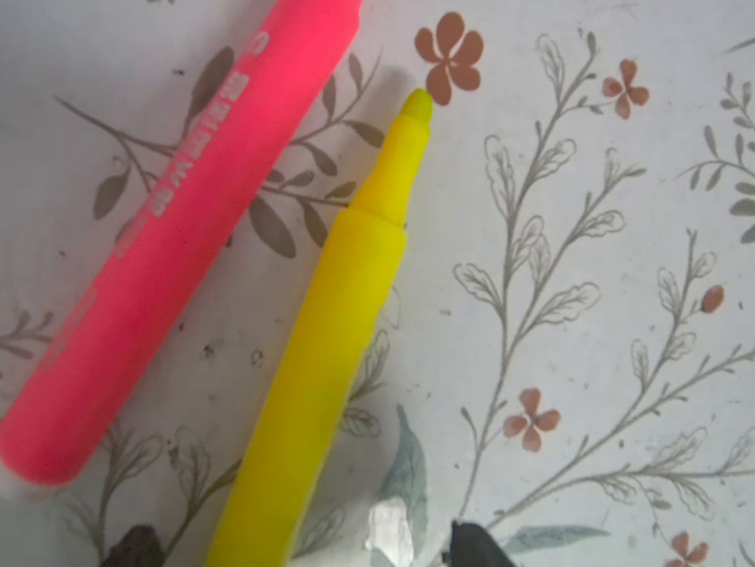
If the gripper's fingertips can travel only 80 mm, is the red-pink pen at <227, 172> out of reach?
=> no
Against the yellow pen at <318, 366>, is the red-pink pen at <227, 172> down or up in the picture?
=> up
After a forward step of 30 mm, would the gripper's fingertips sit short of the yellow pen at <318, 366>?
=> no
